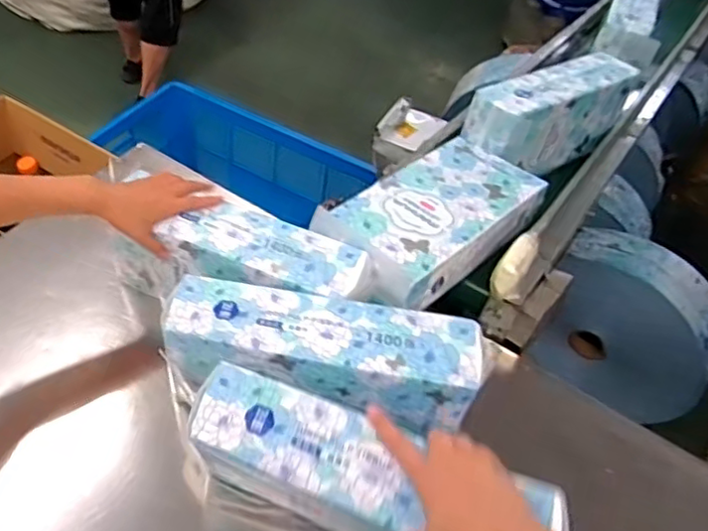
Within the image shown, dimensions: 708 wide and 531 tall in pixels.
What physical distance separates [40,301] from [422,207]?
57.1 centimetres

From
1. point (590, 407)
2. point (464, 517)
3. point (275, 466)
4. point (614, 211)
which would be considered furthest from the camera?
point (614, 211)

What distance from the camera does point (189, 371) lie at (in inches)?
28.00

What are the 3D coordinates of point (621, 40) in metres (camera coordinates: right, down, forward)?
(0.505, -0.440, 1.319)

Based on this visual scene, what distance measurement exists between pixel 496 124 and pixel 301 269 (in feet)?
1.412

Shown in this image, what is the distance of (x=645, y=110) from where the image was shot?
153.6 centimetres

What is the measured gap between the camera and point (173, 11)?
7.366 feet

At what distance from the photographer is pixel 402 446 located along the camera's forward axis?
592 millimetres

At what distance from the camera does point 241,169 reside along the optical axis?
1857mm

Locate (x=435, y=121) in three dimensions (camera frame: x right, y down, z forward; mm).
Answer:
(153, -286, 1280)

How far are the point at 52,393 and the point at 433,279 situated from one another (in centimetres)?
52.4

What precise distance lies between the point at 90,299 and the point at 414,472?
0.548 m

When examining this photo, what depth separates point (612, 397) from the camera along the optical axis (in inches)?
62.36

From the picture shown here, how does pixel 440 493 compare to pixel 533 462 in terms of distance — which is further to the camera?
pixel 533 462

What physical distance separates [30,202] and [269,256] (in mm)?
300

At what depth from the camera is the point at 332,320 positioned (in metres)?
0.712

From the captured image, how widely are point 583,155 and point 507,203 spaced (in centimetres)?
34.1

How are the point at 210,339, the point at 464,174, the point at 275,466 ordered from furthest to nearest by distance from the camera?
the point at 464,174 → the point at 210,339 → the point at 275,466

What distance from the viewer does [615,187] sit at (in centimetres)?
169.0

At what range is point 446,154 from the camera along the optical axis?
3.267 feet

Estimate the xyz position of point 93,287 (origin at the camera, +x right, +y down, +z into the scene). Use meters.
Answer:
(-0.393, 0.034, 0.894)

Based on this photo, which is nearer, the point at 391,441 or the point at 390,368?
the point at 391,441

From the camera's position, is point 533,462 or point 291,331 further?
point 533,462
